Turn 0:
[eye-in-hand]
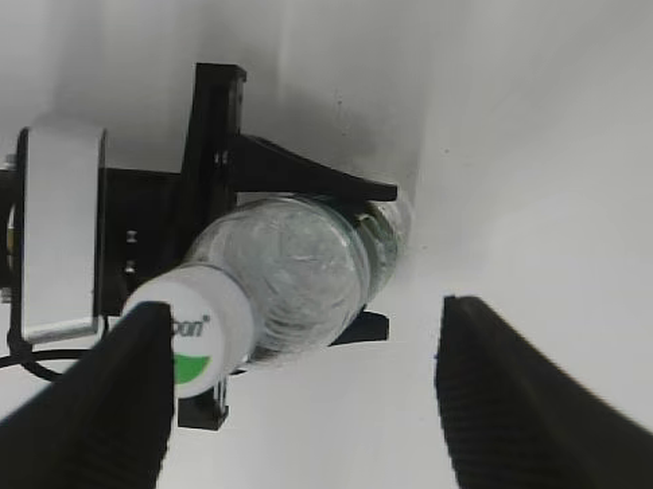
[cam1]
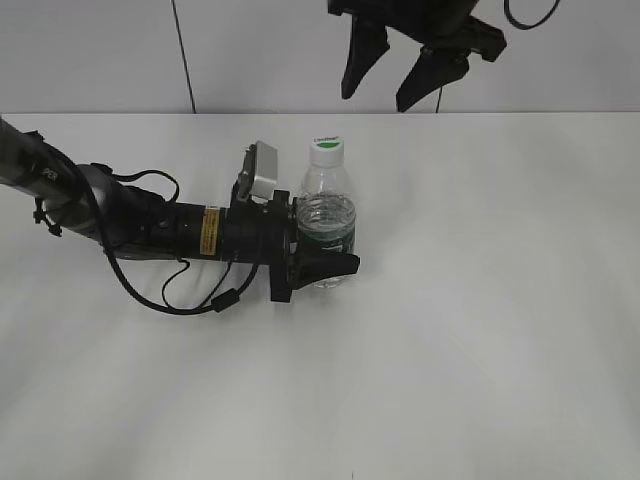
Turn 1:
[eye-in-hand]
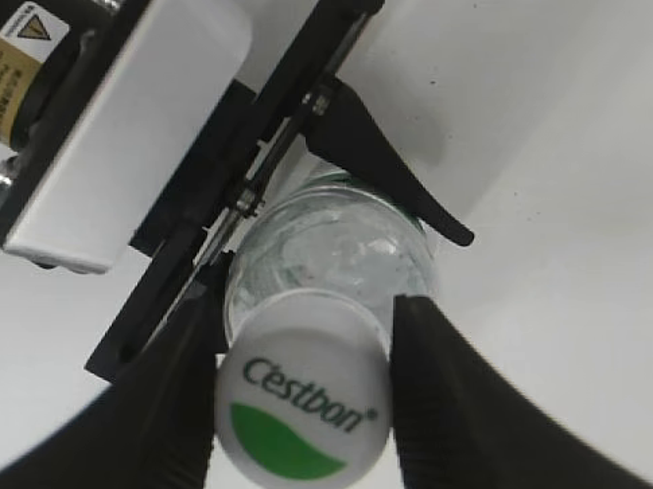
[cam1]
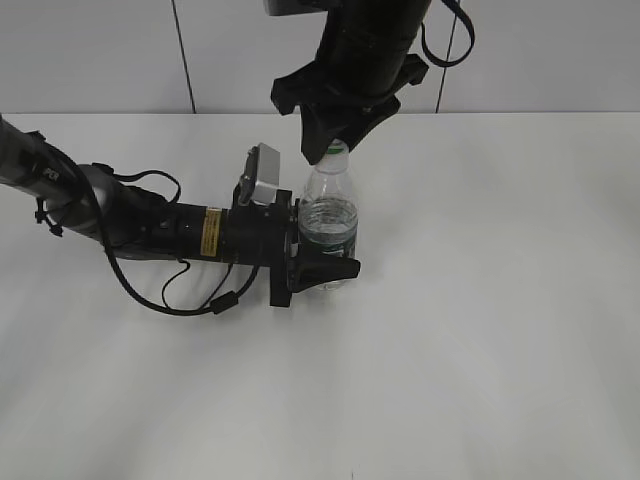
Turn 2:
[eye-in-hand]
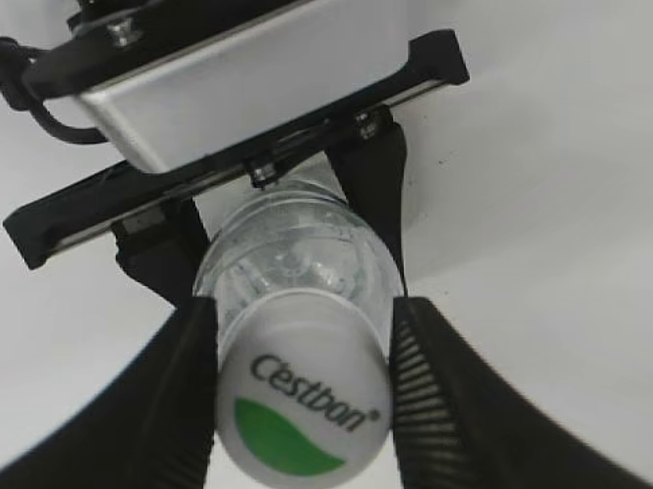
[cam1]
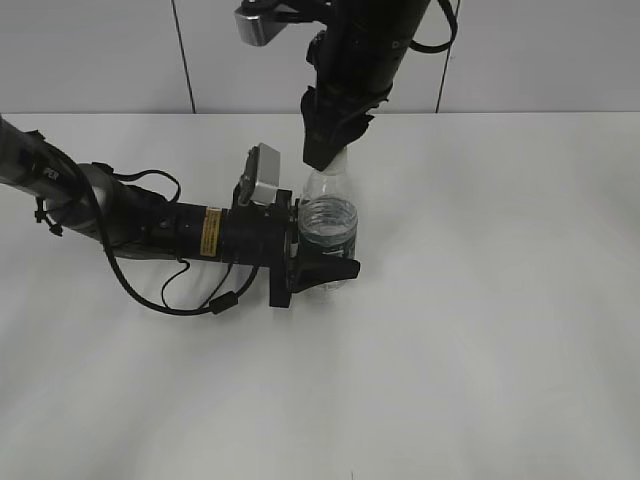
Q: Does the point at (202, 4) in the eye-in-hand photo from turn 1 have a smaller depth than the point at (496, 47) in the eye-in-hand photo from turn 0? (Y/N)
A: Y
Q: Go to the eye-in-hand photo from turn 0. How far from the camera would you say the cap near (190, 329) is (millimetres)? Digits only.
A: 153
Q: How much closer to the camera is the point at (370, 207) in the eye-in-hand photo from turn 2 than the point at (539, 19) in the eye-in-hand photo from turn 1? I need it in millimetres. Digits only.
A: 45
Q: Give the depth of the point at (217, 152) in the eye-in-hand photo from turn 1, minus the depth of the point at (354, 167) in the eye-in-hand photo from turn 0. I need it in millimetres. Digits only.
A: -137
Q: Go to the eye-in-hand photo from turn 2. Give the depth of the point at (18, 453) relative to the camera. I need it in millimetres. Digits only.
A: 286
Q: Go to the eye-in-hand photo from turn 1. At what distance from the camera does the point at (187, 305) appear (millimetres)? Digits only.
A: 113
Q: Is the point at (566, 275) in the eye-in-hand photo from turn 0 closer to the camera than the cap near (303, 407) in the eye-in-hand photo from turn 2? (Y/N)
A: N
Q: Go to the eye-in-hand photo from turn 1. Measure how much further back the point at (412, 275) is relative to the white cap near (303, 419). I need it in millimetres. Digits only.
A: 59
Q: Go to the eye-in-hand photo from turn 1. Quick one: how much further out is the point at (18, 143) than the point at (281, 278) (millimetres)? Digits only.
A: 35
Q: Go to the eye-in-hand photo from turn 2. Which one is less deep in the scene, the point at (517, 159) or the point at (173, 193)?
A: point at (173, 193)
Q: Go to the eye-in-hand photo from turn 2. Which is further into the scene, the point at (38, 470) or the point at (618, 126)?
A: point at (618, 126)
